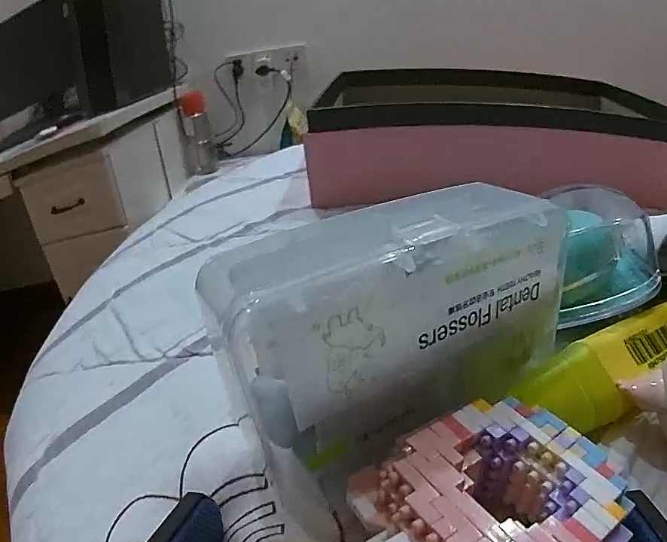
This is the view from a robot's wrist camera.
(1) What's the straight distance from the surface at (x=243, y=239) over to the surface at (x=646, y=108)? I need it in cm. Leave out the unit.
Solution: 35
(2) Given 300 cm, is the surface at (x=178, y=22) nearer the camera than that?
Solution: yes
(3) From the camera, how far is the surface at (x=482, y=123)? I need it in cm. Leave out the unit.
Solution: 24
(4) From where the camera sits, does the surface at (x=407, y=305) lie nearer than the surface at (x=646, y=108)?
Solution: yes
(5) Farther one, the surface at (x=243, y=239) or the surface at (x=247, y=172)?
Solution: surface at (x=247, y=172)
